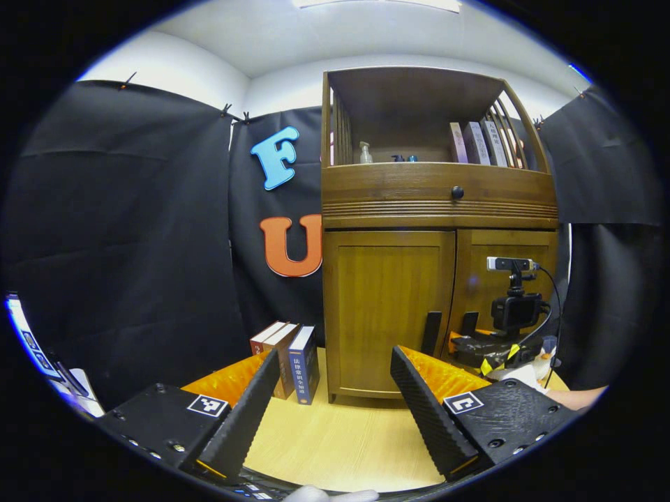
**Locate the drawer and estimate the distance from the camera (cm).**
(439, 190), 41 cm

**Give a pixel on the whole cabinet, and its distance along the optical axis in cm.**
(439, 231), 42 cm

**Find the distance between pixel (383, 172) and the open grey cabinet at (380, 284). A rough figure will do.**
I don't see any open grey cabinet in this image.

